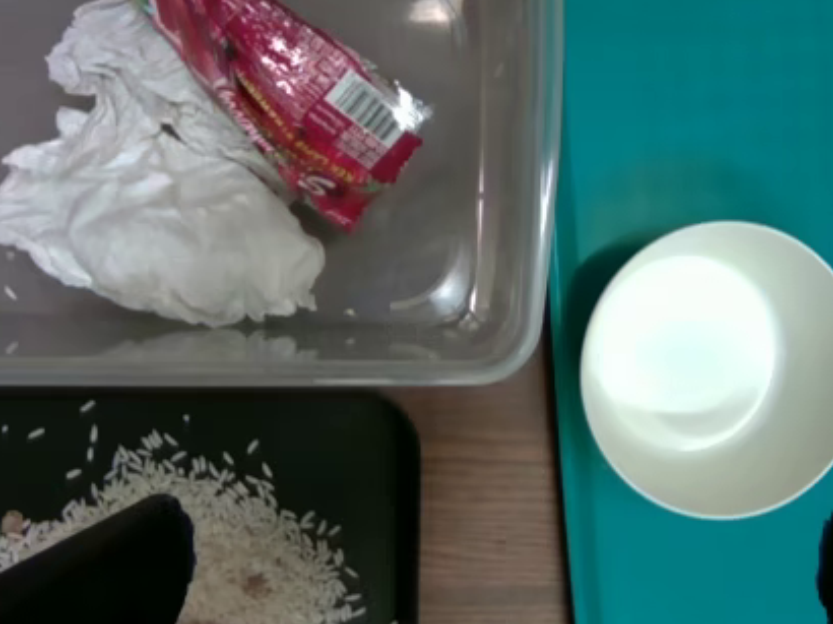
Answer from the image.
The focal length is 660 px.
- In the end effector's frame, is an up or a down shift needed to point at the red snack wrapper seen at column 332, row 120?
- Up
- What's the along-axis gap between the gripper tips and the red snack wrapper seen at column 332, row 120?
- Around 19.5 centimetres
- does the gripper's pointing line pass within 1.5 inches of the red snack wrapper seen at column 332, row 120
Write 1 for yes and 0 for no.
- 0
